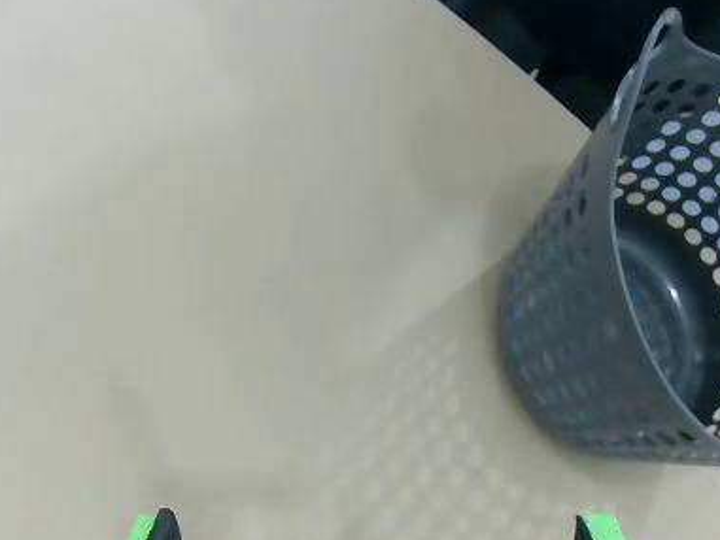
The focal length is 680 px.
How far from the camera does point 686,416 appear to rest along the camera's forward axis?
29.2cm

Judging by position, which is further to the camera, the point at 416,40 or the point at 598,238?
the point at 416,40

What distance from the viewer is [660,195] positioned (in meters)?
0.500

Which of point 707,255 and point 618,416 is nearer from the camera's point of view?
point 618,416

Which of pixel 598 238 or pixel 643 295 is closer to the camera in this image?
pixel 598 238

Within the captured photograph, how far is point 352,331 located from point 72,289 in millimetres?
196

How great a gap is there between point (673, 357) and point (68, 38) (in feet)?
1.838

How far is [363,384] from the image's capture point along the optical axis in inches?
18.15

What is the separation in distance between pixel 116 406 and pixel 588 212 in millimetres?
311

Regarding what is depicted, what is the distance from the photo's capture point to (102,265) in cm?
45.0

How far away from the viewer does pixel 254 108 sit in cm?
51.5

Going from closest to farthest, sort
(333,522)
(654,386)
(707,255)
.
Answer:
1. (654,386)
2. (333,522)
3. (707,255)

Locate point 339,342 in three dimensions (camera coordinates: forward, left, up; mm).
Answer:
(467, 14, -50)

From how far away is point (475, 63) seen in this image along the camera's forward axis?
1.891 feet

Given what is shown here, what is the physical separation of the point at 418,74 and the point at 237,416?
31.5 centimetres

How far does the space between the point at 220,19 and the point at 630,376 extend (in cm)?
42.2

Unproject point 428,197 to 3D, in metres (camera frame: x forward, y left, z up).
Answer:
(0.521, -0.052, 0.056)

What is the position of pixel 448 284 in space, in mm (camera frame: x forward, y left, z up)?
(500, -65, -10)

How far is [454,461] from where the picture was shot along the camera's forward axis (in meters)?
0.456

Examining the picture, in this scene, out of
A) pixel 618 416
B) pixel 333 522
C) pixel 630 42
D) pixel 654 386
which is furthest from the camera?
pixel 630 42

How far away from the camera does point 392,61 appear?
0.557 metres

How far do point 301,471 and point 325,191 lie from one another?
202 millimetres

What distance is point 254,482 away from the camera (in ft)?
1.389
